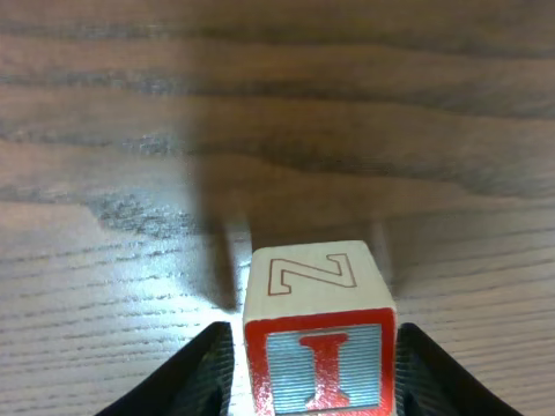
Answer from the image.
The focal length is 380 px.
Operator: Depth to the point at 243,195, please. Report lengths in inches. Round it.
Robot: Its depth is about 4 inches.
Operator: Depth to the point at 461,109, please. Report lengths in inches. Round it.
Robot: Its depth is about 3 inches.
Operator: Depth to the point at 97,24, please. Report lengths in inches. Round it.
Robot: Its depth is about 3 inches.
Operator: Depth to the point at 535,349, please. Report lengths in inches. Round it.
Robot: Its depth is about 4 inches.
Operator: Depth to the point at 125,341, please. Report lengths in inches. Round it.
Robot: Its depth is about 4 inches.
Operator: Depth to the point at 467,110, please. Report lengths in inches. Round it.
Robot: Its depth is about 3 inches.
